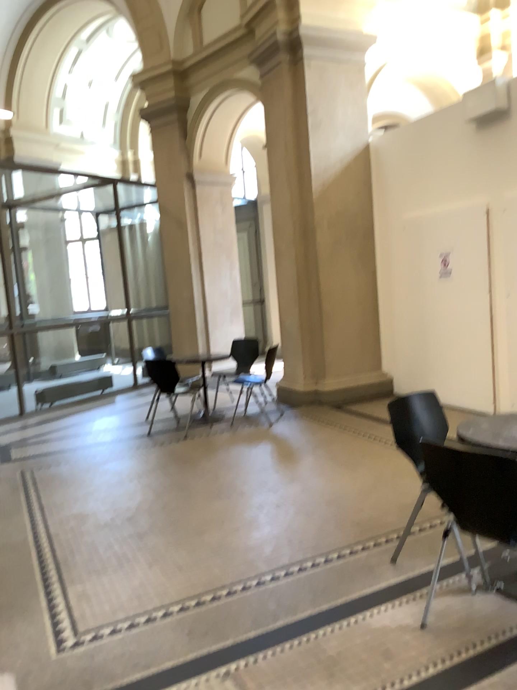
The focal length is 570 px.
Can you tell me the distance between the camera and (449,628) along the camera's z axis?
2350mm

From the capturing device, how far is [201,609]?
105 inches

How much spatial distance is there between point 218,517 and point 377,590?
1.31 metres

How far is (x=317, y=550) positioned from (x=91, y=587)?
1.20 m

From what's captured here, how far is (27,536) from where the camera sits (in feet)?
11.9

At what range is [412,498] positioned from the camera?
376cm

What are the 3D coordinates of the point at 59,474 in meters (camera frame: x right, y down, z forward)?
(-1.68, 1.10, 4.80)

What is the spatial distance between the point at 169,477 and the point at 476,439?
8.80 feet

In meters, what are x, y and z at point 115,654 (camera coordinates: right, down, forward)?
(-0.60, 1.29, 2.37)

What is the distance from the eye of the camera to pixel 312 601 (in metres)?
2.64

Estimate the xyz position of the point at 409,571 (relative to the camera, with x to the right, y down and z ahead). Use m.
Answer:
(0.73, 1.12, 2.80)

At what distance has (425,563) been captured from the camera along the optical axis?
2.86 metres

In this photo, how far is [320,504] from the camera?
12.3ft

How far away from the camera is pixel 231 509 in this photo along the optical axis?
12.5 feet

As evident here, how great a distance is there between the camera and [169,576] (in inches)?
117
